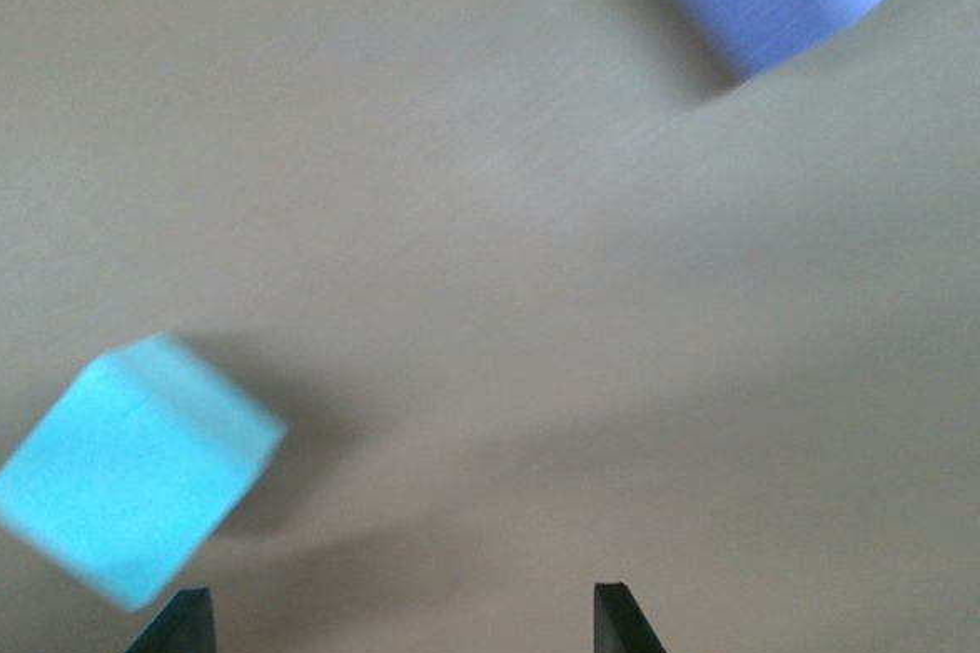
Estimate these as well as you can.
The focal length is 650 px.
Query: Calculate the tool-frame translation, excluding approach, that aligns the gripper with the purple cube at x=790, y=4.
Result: right 12.2 cm, then up 16.9 cm
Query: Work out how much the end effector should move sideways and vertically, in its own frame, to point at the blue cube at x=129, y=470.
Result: left 8.8 cm, then up 2.1 cm
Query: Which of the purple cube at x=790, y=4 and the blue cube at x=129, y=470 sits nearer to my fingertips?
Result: the blue cube
